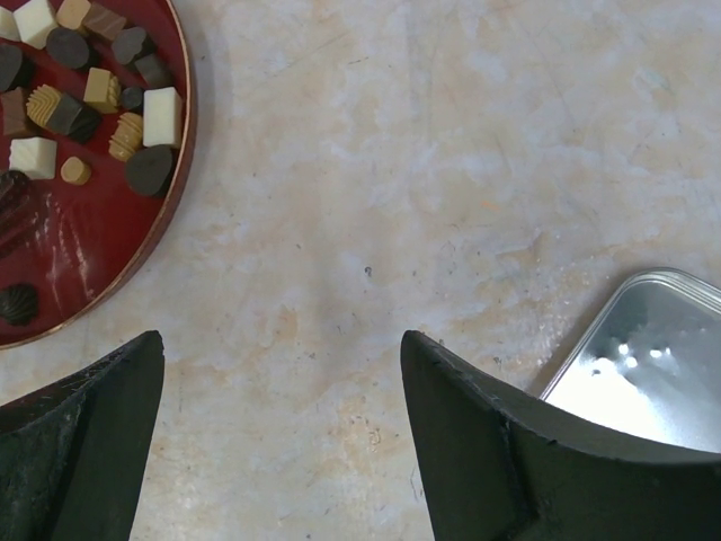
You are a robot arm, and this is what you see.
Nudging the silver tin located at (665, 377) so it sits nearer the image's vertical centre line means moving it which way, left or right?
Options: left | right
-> left
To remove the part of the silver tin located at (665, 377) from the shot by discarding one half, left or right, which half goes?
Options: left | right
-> right
